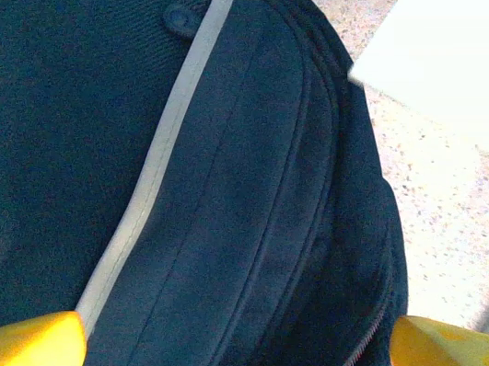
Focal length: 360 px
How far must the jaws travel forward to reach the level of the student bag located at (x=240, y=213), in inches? Roughly 2.7 inches ahead of the tips.
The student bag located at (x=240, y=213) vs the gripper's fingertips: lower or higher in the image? The student bag located at (x=240, y=213) is higher in the image.
